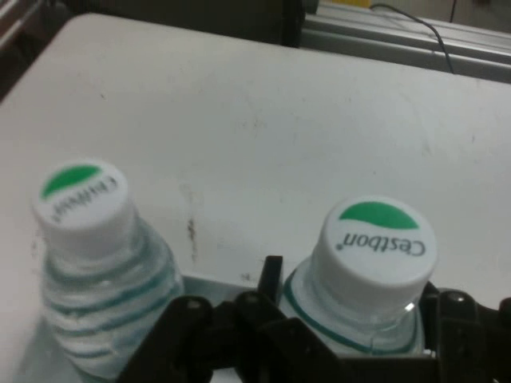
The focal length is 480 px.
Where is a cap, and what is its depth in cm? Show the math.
Position in the image: (84, 209)
Edge pixels: (68, 163), (99, 256)
Size in the image = sqrt((99 - 68)^2 + (256 - 163)^2) = 98 px
Actual size: about 3.4 cm
Depth = focal length * actual size / size in the image = 480 * 3.4 / 98 = 16.7 cm
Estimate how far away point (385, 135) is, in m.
0.47
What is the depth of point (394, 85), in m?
0.52
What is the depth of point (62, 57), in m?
0.52
